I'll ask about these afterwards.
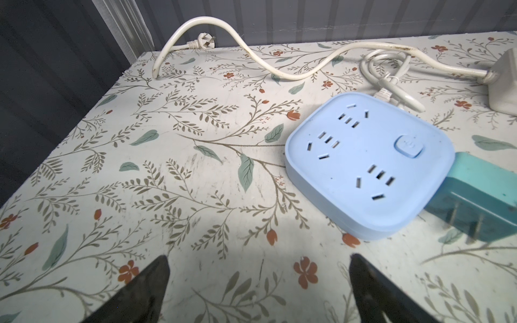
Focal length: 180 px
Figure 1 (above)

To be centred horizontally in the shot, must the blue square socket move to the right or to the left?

left

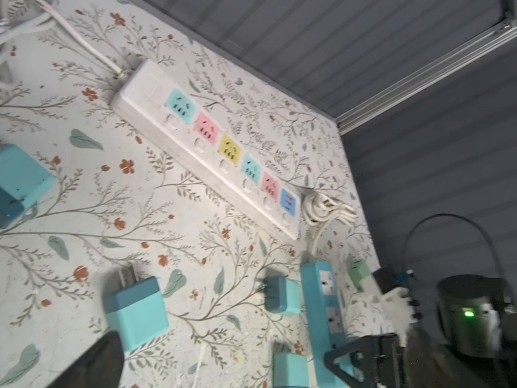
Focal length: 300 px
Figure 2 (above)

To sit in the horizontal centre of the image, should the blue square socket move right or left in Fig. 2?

right

